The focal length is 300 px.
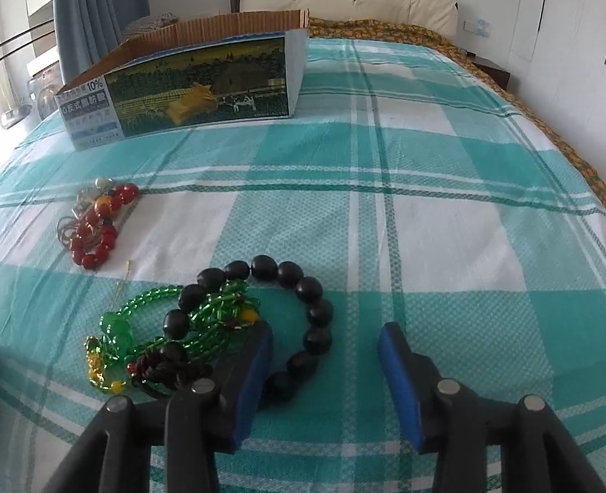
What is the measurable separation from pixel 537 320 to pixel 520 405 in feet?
0.285

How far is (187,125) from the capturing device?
0.269m

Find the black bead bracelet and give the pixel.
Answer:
(281, 303)

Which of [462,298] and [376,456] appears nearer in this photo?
[376,456]

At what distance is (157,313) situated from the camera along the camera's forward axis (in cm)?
13.5

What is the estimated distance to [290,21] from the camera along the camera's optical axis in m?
0.336

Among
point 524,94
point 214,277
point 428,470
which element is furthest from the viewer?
point 524,94

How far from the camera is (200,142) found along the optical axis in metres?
0.246

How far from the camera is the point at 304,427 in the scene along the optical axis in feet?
0.326

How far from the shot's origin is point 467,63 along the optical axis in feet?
4.879

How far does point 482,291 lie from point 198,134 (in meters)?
0.262

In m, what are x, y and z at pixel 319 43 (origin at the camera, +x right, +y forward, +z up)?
(0.028, 0.538, 0.439)

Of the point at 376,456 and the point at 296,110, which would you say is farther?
the point at 296,110

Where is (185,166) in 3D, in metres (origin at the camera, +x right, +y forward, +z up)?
(-0.094, 0.220, 0.063)

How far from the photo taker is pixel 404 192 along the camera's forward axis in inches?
7.40

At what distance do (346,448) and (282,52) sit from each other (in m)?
0.274

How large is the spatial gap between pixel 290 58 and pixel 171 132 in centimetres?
13.8

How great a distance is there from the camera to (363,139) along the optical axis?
236 mm
